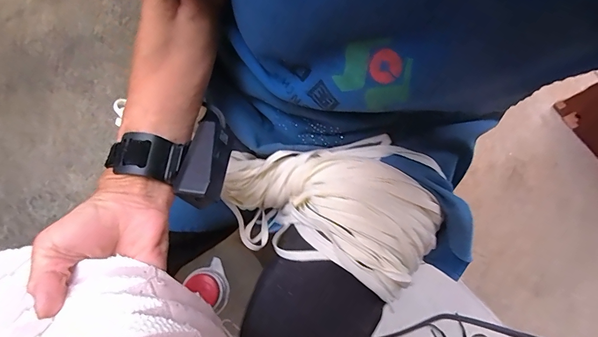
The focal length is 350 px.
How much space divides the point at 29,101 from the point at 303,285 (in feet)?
2.838

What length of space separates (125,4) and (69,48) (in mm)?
174

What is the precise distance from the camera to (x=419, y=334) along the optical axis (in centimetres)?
74.2

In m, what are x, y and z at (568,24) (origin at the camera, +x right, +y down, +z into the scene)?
(0.146, -0.078, 0.191)

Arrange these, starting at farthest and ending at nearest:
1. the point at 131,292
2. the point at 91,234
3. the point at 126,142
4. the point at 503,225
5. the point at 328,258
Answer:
the point at 503,225
the point at 328,258
the point at 126,142
the point at 91,234
the point at 131,292

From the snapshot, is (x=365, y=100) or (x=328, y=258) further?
(x=328, y=258)

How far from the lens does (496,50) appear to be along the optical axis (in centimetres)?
22.3

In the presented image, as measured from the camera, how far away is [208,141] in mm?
289

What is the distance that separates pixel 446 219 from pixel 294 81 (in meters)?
0.216

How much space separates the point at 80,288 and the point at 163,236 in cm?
6.3

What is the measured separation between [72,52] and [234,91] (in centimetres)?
68.4

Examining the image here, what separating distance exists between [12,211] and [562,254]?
1228 mm

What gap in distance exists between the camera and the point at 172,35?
0.298m

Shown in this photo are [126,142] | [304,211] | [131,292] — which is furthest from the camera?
[304,211]

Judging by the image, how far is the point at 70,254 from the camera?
0.801 ft

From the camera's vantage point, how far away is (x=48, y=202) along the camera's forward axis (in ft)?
2.545

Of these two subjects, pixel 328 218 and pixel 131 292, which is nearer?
pixel 131 292

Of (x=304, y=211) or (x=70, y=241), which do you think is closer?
(x=70, y=241)

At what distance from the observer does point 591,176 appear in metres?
0.843

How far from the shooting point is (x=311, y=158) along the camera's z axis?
14.75 inches

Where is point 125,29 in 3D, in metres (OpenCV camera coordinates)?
(-0.435, -0.346, 0.880)

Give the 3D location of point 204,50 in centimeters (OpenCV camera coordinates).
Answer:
(-8.6, -10.6, 31.8)

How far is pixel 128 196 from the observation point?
274 mm
